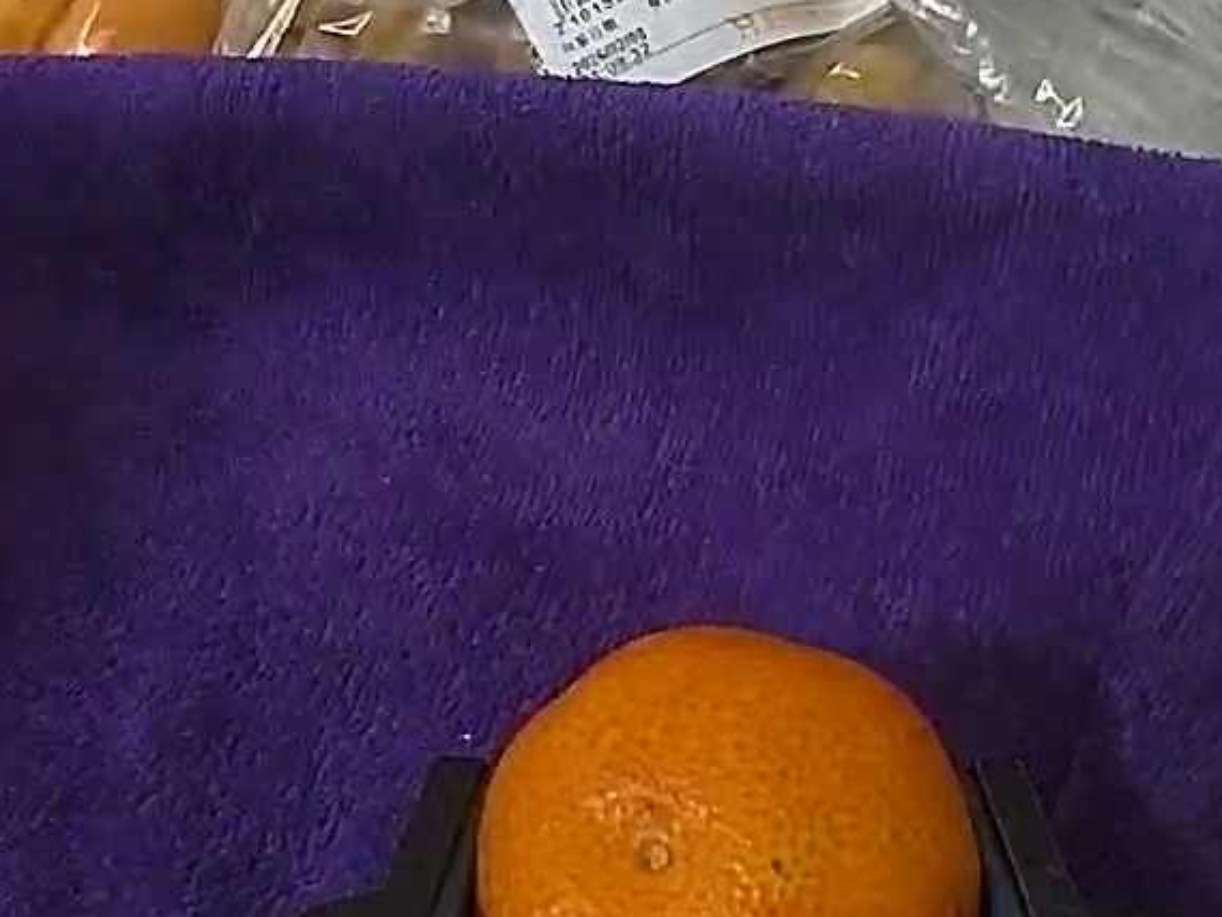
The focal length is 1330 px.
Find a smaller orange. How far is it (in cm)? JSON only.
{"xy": [720, 842], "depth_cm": 9.2}
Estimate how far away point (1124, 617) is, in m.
0.137
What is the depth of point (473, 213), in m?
0.162
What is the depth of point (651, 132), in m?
0.153
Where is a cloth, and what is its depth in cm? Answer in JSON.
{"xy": [39, 495], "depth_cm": 16.1}
